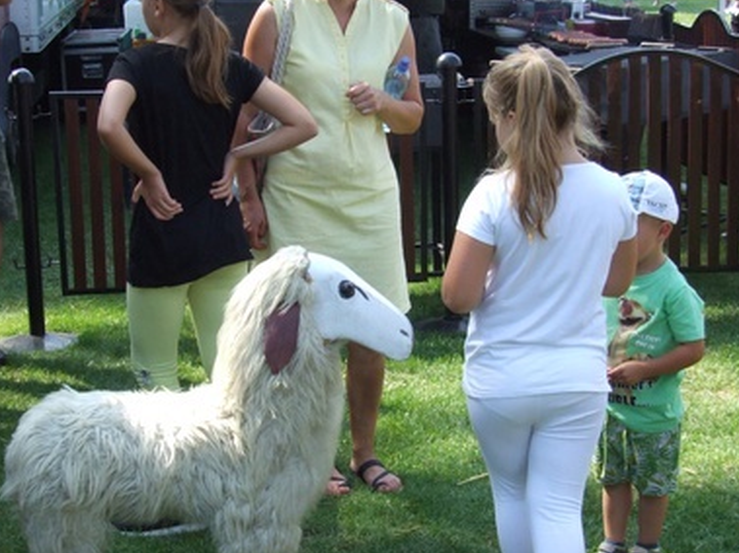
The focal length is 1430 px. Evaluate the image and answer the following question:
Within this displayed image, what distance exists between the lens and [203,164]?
4.46 meters

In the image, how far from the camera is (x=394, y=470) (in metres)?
5.36

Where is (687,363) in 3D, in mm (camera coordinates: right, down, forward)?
(913, 250, 4110)

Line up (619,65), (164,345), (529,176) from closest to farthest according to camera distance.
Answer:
(529,176) < (164,345) < (619,65)

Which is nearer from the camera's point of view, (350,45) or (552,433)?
(552,433)

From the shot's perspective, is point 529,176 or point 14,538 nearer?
point 529,176

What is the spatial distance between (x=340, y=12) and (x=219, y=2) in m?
6.11

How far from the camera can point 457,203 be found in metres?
7.47

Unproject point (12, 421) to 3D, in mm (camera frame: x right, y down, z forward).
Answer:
(-1482, 603, 5895)

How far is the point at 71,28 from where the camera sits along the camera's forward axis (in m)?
16.8

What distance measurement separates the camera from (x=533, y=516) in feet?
11.9

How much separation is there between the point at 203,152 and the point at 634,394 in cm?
151

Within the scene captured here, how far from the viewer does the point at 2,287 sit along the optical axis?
842 cm

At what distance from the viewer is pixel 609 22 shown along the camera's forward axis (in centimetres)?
1172

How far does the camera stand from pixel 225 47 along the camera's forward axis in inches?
170

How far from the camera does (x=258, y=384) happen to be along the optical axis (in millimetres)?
3742

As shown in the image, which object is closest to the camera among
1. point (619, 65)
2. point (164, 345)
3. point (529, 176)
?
point (529, 176)

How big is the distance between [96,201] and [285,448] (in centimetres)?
345

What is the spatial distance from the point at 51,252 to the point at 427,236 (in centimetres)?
308

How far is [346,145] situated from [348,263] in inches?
15.6

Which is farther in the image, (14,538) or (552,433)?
(14,538)

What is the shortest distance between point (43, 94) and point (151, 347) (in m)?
9.46

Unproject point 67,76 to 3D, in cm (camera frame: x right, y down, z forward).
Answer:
(-277, -183, 1306)
